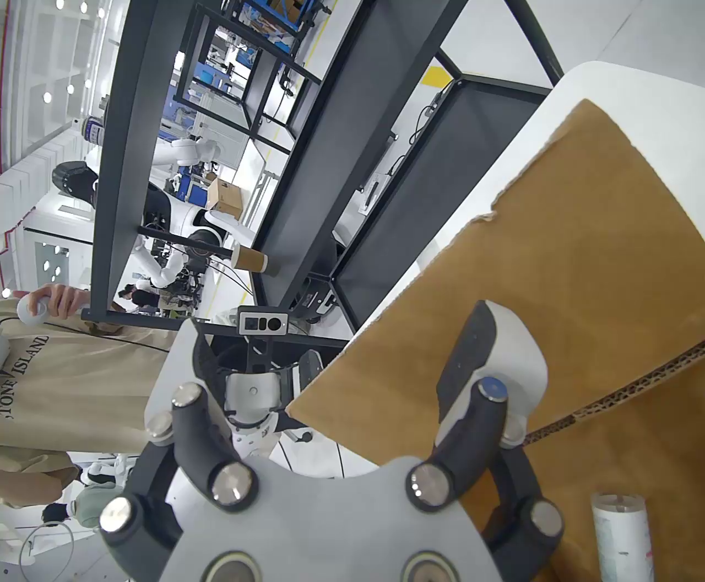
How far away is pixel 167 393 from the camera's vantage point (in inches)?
3.25

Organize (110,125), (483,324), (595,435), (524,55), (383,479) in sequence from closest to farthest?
(383,479)
(483,324)
(595,435)
(110,125)
(524,55)

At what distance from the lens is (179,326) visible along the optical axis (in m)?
0.53

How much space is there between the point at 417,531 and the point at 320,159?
0.65 meters

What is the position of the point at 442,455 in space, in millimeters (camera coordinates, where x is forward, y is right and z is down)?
(64, 24, 40)

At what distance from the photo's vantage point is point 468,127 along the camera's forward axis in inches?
25.70

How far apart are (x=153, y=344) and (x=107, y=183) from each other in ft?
1.54

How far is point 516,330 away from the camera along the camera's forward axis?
0.08 meters

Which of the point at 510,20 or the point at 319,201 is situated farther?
the point at 510,20

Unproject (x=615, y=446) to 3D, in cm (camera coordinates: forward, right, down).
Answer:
(21.7, 24.3, 13.7)

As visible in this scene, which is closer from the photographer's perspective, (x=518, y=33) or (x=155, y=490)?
(x=155, y=490)

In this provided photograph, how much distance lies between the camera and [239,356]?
0.76 m

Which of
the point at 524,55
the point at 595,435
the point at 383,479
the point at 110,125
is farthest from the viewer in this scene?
the point at 524,55

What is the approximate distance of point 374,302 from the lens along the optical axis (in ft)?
2.56

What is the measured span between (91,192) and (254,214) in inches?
30.39

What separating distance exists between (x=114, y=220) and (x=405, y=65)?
504 millimetres

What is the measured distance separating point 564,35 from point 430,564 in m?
1.45

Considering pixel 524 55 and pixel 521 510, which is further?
pixel 524 55

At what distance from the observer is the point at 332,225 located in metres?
0.51

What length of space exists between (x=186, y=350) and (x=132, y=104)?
392 mm

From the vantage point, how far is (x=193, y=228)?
1.28m

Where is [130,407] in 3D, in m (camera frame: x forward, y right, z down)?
(0.612, -0.505, 0.271)

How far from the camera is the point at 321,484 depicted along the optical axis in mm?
61
